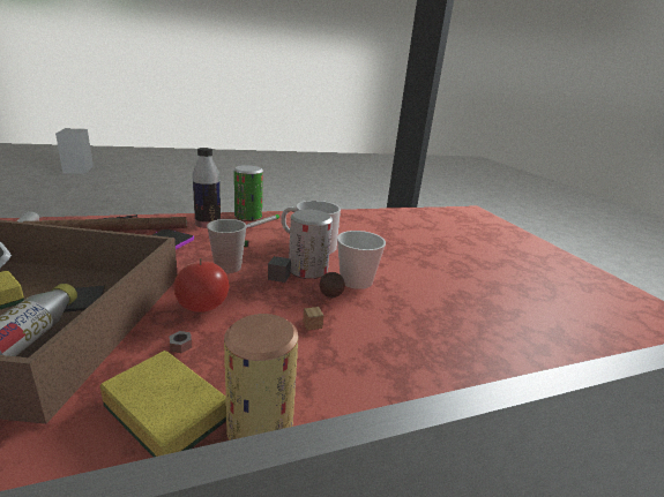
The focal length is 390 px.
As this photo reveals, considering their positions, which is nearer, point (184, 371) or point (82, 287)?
point (184, 371)

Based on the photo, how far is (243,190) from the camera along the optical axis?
35.36 inches

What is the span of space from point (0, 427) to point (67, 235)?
1.101 ft

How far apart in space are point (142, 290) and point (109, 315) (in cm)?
7.7

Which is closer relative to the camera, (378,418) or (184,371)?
(378,418)

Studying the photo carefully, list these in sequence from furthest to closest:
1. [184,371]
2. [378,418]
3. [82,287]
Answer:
[82,287] > [184,371] > [378,418]

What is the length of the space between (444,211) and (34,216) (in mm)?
994

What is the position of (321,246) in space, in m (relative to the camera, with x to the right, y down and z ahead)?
(-0.017, -0.005, 0.677)

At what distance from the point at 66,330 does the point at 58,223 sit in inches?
18.62

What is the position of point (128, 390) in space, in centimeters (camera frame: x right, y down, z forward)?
(-20.5, 14.3, 40.2)

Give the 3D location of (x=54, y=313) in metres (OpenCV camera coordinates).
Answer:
(-0.352, 0.082, 0.506)

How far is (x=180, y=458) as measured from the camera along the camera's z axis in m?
0.190

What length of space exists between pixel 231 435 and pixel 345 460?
0.692ft

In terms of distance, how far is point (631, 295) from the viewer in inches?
29.36

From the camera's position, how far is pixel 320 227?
660 mm

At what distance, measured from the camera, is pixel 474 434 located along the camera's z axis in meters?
0.236

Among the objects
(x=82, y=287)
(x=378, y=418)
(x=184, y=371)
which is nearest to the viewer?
(x=378, y=418)

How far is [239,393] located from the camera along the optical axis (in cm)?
34.7

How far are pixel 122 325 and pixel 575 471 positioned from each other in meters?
0.512

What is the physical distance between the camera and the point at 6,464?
13.97 inches

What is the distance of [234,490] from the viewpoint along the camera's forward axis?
188 mm

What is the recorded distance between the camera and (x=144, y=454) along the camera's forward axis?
0.372m
